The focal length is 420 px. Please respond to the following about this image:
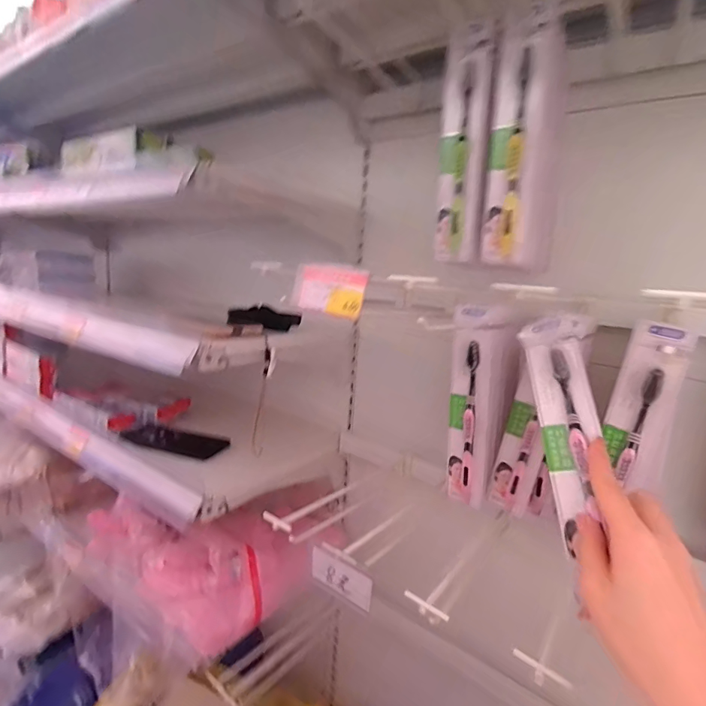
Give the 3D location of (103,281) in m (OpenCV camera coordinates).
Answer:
(-0.720, -0.207, 1.209)

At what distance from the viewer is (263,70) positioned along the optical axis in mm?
766

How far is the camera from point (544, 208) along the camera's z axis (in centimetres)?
57.2

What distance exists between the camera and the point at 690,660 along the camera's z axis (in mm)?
209

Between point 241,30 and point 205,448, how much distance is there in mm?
653

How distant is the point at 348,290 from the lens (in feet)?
1.131

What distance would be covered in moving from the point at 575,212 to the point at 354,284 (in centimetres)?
40.4

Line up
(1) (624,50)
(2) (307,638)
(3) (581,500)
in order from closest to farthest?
1. (3) (581,500)
2. (1) (624,50)
3. (2) (307,638)

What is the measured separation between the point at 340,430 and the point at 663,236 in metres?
0.573

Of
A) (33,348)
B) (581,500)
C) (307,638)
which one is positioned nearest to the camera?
(581,500)

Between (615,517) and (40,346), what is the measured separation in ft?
4.150

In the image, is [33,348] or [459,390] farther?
[33,348]

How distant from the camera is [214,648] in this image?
57.7cm

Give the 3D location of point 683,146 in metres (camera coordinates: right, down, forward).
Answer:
(0.391, -0.244, 0.495)

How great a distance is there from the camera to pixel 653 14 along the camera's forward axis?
422mm

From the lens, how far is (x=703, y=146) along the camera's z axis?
48.8cm

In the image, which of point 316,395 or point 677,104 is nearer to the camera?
point 677,104

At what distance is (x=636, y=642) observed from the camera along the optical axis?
223 mm

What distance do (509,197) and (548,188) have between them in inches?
7.16

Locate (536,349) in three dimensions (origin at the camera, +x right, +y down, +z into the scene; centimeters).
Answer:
(16.8, -0.3, 38.4)

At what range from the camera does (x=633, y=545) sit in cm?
24.8

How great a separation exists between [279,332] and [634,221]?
0.516m

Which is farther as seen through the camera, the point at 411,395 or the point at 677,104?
the point at 411,395
